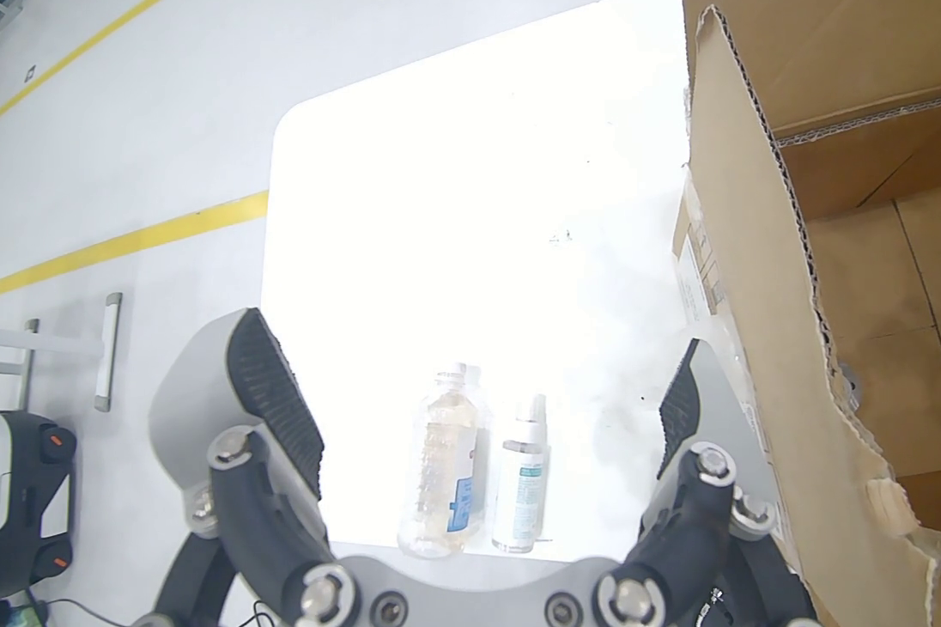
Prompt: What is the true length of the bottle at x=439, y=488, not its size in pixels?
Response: 0.18 metres

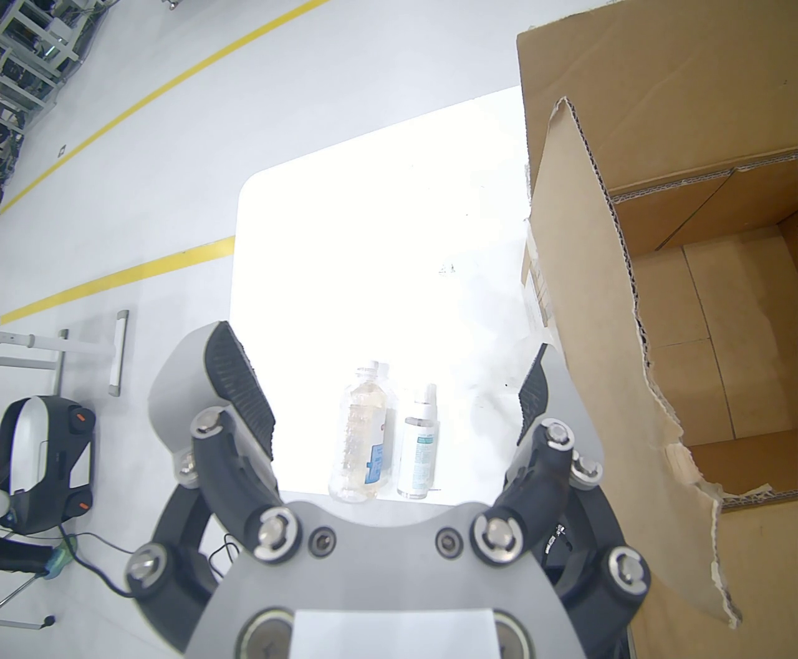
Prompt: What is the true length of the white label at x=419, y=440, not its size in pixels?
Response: 0.08 metres

